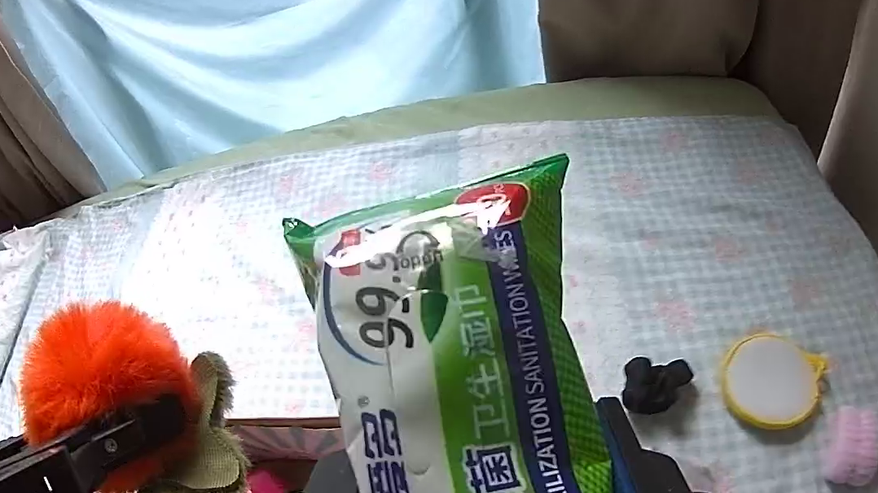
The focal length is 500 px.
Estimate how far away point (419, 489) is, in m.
0.082
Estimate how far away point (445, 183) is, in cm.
70.2
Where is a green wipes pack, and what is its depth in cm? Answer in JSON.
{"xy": [471, 431], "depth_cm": 8.8}
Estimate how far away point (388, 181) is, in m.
0.725
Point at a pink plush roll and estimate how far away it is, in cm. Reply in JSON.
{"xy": [851, 457], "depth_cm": 36.5}
